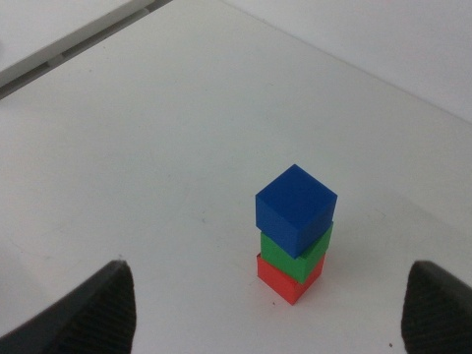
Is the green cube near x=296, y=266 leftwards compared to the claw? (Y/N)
N

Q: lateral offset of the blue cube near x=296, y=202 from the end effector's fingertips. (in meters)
right: 0.035 meters

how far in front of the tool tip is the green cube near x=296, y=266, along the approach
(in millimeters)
254 millimeters

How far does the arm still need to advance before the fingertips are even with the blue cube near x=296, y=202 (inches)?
9.5 inches

